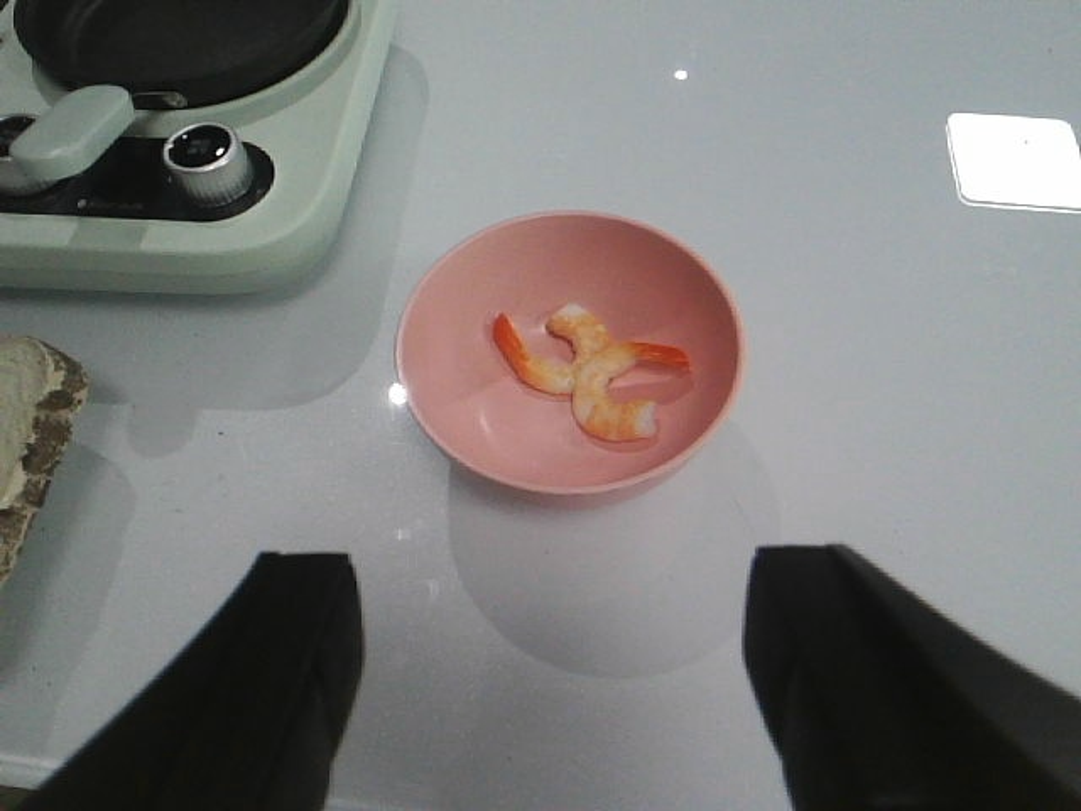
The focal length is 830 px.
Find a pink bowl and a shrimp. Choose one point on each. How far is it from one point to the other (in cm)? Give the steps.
Pink bowl: at (534, 262), depth ~ 36.6 cm
Shrimp: at (613, 421), depth ~ 34.9 cm
Offset across the image ~ 7.7 cm
Depth offset = 36.6 - 34.9 = 1.7 cm
Straight-line distance = sqrt(offset across the image**2 + depth offset**2) = sqrt(7.7**2 + 1.7**2) = 7.9 cm
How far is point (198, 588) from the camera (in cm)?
33.3
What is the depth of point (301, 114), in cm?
39.7
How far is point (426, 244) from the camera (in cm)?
43.1
